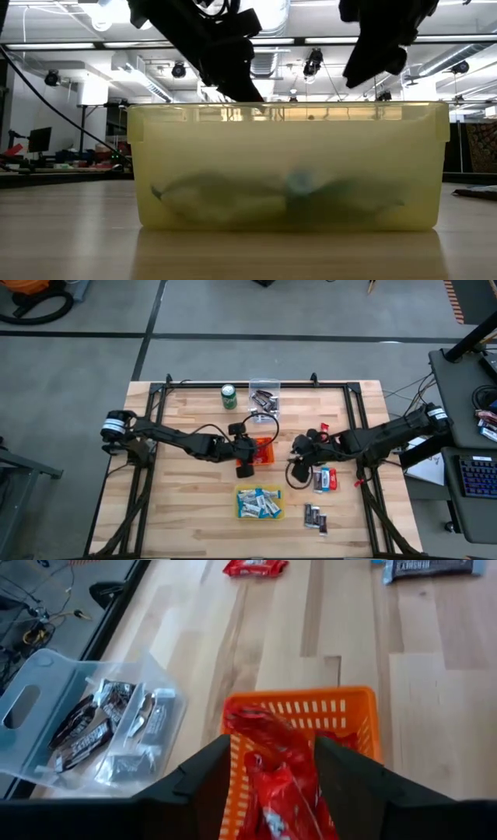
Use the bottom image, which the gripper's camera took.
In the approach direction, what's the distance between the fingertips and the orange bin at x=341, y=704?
Roughly 3.4 in

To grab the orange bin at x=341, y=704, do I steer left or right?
Right

